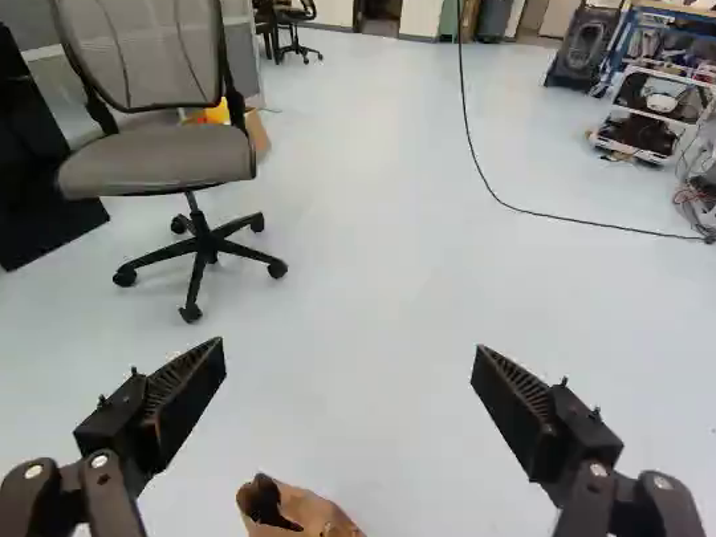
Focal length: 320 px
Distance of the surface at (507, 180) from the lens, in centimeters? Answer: 217.5 cm from the camera.
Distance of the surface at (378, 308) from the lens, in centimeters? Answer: 125.3 cm from the camera.
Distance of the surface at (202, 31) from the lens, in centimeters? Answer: 81.7 cm from the camera.
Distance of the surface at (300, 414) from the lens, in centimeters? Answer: 93.0 cm from the camera.
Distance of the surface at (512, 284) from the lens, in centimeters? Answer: 141.6 cm from the camera.
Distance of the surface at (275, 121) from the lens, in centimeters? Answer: 277.6 cm from the camera.
